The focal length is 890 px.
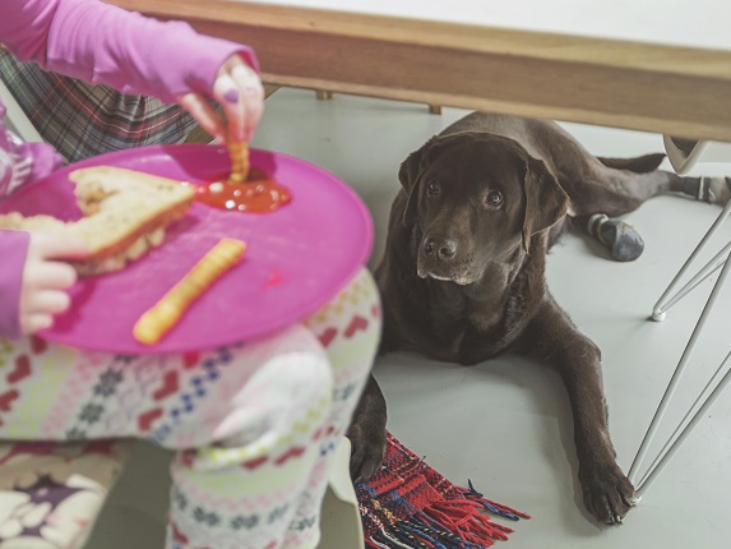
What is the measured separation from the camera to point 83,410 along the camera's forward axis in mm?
820

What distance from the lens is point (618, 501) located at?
4.67 feet

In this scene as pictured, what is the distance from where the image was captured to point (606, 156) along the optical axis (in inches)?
96.8

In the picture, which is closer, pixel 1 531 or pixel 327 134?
pixel 1 531

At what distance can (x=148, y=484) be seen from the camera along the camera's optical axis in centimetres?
110

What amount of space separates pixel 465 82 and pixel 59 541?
58 cm

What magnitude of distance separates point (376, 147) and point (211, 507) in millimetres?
1782

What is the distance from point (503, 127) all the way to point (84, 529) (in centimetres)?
137

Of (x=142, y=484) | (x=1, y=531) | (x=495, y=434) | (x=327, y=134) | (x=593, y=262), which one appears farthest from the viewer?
(x=327, y=134)

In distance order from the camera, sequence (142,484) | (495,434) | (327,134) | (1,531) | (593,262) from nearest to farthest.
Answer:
(1,531), (142,484), (495,434), (593,262), (327,134)

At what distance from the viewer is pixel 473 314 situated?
1723mm

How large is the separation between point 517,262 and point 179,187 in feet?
3.01

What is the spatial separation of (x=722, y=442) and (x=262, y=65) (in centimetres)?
110

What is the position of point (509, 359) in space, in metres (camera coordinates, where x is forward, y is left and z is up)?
(1.81, -0.30, -0.17)

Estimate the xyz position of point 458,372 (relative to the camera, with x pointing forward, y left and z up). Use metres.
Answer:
(1.78, -0.19, -0.20)

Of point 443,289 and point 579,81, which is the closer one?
point 579,81

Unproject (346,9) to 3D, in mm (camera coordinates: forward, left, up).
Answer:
(897, 19, 267)

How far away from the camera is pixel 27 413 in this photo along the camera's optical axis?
0.82 metres

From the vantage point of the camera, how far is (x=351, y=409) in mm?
928

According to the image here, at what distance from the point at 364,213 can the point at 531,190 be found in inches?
30.4

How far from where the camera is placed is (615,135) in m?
2.60

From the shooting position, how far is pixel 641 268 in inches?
80.1
